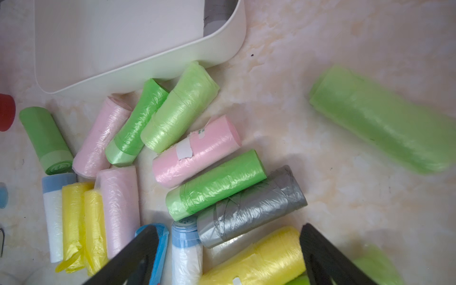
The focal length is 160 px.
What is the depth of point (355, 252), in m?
0.202
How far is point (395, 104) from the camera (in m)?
0.163
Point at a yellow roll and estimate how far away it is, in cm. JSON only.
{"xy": [269, 263], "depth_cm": 18.6}
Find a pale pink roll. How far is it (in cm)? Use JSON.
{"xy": [91, 161], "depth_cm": 27.4}
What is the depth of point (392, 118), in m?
0.162
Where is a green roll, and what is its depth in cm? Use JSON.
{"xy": [241, 172], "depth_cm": 20.6}
